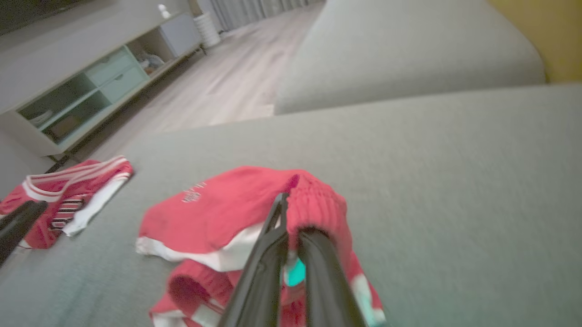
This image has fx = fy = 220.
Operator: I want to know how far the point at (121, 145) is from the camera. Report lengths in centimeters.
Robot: Around 163.4 cm.
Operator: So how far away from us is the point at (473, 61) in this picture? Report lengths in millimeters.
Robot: Maybe 397 mm.
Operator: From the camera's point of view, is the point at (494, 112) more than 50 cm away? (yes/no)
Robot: no
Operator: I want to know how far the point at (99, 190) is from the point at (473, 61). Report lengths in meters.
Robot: Estimated: 0.744 m.
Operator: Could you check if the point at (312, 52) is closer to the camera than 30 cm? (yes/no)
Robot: no
